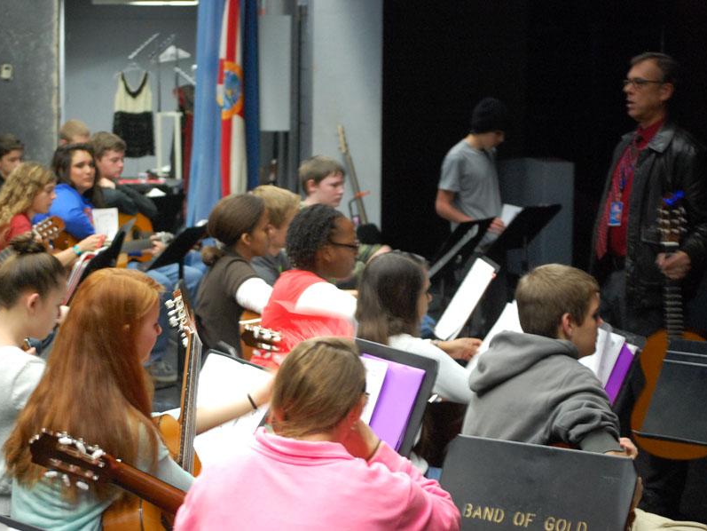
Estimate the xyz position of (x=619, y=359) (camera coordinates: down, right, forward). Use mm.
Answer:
(309, 880, 3635)

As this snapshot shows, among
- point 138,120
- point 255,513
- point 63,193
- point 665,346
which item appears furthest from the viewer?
point 138,120

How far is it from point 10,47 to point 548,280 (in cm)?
1089

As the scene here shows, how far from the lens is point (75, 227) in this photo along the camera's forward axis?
21.6 ft

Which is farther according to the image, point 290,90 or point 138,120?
point 138,120

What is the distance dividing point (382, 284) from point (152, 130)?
1290 centimetres

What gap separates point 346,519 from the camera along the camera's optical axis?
2.08 metres

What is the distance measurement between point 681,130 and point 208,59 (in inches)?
164

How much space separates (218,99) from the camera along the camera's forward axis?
829 centimetres

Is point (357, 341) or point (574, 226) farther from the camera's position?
point (574, 226)

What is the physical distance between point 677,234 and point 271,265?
189 cm

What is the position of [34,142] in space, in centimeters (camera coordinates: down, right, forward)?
(-142, -370, 1280)

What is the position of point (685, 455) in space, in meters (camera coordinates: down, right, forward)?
(0.81, 1.42, 4.70)

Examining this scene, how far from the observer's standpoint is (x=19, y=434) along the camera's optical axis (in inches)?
101

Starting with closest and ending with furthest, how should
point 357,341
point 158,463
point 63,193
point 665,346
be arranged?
point 158,463, point 357,341, point 665,346, point 63,193

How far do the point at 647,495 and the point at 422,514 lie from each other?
2.88 meters

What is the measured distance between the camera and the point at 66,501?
252 cm

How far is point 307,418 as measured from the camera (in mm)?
2195

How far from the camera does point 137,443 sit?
252cm

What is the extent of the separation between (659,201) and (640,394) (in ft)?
3.11

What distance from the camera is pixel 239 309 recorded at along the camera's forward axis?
480 centimetres

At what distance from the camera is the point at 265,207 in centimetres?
497

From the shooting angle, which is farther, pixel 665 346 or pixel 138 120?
pixel 138 120
